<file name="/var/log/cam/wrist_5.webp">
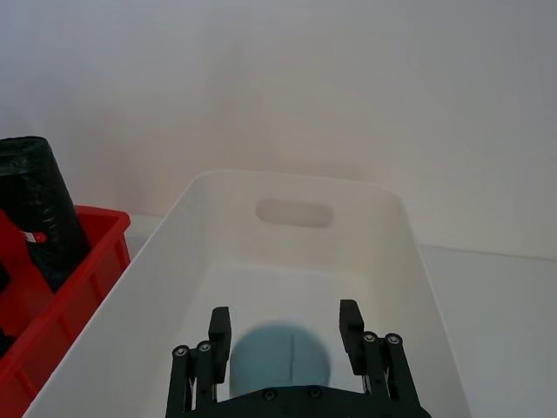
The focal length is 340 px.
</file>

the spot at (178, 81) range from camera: 36.4 cm
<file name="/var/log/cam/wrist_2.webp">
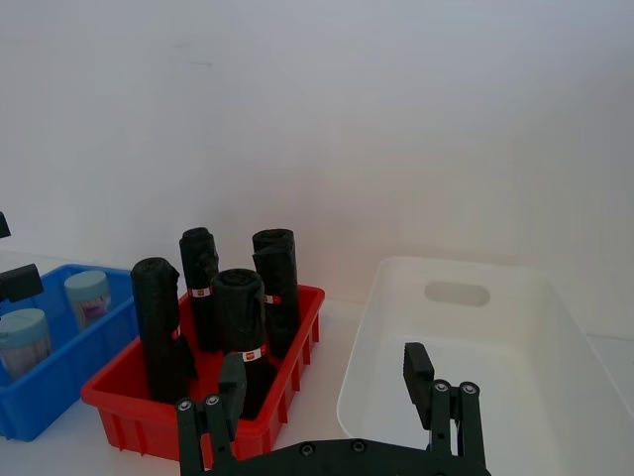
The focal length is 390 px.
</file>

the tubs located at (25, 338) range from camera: 42.1 cm
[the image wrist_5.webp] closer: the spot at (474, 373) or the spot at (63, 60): the spot at (474, 373)
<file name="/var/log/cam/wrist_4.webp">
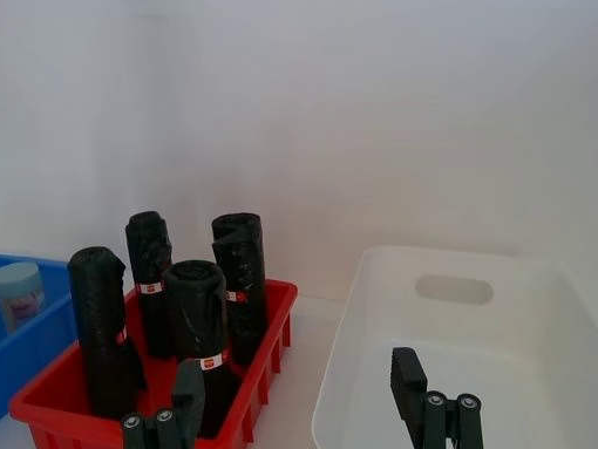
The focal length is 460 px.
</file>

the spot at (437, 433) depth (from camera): 12.9 cm
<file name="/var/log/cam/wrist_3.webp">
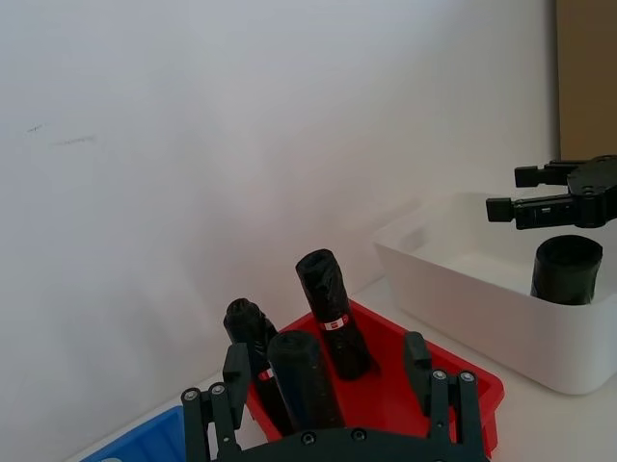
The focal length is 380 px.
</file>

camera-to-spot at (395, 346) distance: 41.6 cm
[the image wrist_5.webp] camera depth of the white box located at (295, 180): 34.2 cm
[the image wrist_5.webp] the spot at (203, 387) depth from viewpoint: 11.9 cm
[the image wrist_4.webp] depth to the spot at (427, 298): 50.5 cm
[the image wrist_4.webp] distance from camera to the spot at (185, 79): 55.7 cm
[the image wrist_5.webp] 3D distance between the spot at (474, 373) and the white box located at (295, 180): 23.4 cm
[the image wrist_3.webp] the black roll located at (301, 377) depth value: 27.6 cm
